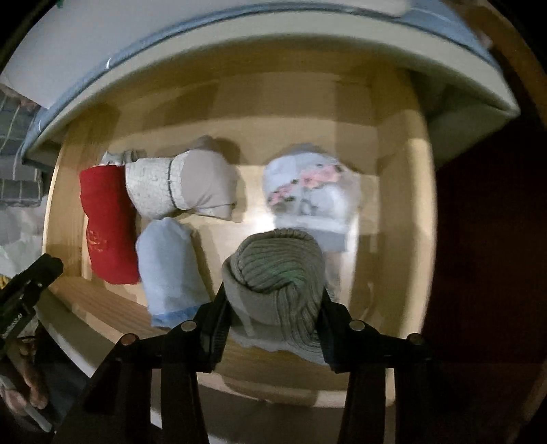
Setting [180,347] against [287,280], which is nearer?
[180,347]

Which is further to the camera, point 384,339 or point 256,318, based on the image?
point 256,318

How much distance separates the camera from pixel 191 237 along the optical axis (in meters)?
0.202

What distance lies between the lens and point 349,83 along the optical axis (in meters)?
0.179

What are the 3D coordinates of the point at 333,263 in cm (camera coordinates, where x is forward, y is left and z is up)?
(17.3, -5.2, -2.7)

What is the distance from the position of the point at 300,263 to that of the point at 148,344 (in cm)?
7.6

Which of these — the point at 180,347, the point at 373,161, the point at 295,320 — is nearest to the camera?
the point at 180,347

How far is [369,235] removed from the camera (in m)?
0.170

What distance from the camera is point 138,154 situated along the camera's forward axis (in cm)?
22.7

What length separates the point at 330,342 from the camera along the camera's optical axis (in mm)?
75

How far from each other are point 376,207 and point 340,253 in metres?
0.052

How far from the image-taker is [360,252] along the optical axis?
170 millimetres

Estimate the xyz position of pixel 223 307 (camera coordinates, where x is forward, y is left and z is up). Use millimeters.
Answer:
(91, 22, -35)

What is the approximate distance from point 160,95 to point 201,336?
11.95 inches

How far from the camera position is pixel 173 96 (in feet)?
0.712

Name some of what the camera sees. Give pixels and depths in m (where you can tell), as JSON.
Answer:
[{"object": "drawer floor", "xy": [390, 239]}, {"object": "grey ribbed roll", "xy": [276, 269], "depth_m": 0.094}]

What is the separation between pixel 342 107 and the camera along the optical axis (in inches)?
7.07

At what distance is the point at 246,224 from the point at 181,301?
0.302 feet
